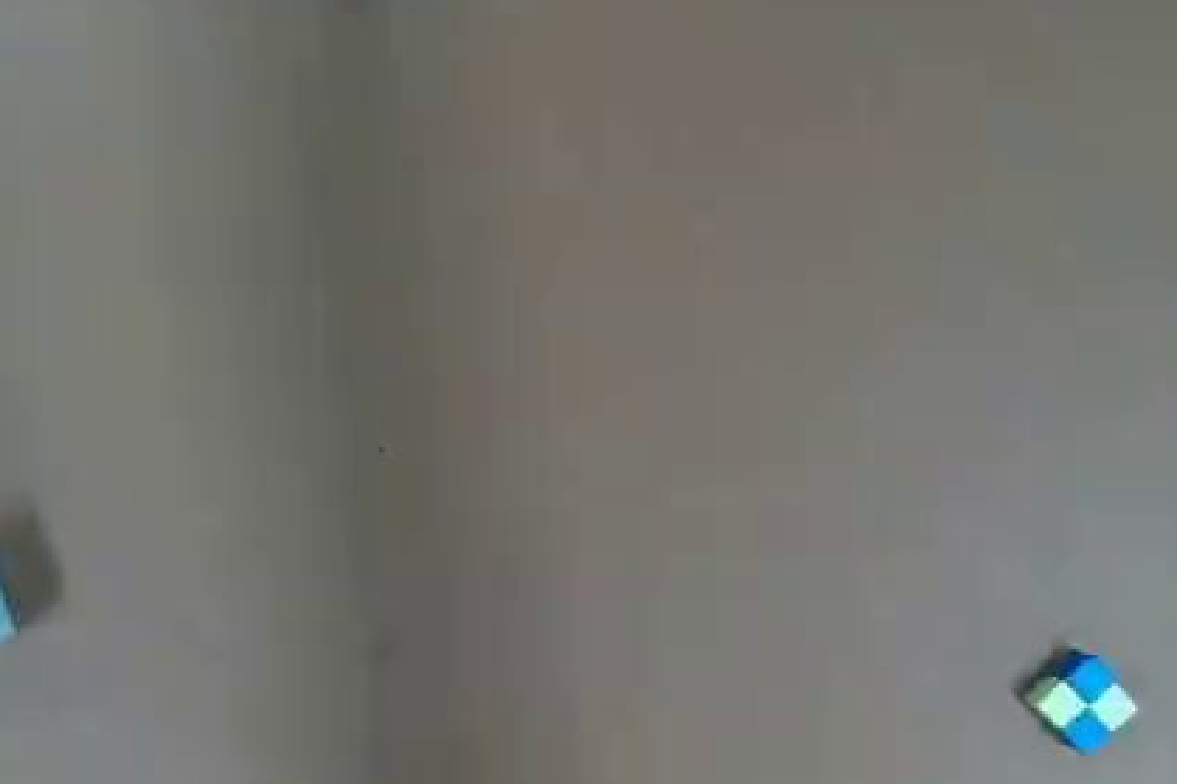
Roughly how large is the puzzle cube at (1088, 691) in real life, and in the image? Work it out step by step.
Physical span ~ 4.6 cm
Edges: (1051, 729), (1111, 669)
Span in the image = sqrt((1111 - 1051)**2 + (729 - 669)**2) = 85 px
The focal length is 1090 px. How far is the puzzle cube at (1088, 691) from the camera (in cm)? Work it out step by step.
Distance from the camera = focal length * physical span / span in the image = 1090 * 4.6 / 85 = 59.0 cm
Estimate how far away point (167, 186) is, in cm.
63.6
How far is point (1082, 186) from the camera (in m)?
0.602
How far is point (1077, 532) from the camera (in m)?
0.613
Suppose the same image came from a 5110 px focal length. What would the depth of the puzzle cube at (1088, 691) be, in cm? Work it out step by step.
Distance from the camera = focal length * physical span / span in the image = 5110 * 4.6 / 85 = 276.5 cm
